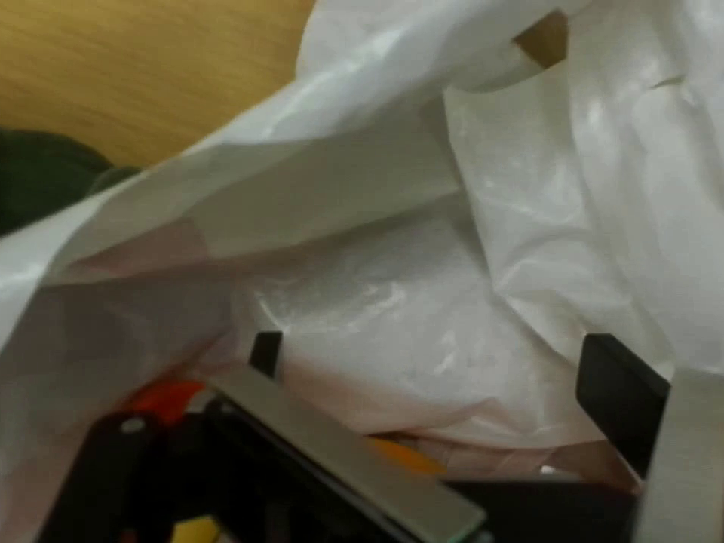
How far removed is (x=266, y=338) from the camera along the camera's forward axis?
144mm

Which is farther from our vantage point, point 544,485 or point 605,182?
point 605,182

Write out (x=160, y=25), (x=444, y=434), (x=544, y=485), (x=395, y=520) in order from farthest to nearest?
1. (x=444, y=434)
2. (x=160, y=25)
3. (x=544, y=485)
4. (x=395, y=520)

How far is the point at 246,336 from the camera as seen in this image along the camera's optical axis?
20.7cm

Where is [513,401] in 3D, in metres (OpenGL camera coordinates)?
(0.060, -0.052, -0.223)

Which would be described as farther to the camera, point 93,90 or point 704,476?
point 93,90

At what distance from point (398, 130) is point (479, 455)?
138mm

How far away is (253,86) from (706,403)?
0.156 metres

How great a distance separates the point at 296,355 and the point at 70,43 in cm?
13.1

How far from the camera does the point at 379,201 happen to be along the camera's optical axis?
201 millimetres

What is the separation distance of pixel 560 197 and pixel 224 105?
0.119 m

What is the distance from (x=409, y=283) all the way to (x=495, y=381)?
2.07 inches

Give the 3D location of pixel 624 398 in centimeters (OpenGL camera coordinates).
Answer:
(6.6, -3.2, -14.4)

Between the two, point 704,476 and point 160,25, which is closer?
point 704,476

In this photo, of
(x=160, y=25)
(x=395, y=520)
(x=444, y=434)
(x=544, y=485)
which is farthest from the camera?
(x=444, y=434)

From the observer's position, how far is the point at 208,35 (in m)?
0.179

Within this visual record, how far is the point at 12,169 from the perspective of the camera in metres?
0.165

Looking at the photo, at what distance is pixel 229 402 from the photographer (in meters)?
0.108

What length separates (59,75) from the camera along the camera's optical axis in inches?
6.86

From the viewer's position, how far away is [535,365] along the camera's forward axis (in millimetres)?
222

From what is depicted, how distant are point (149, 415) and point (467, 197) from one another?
5.58 inches

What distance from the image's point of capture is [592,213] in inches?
7.69

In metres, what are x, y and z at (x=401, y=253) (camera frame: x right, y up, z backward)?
(0.015, 0.007, -0.210)
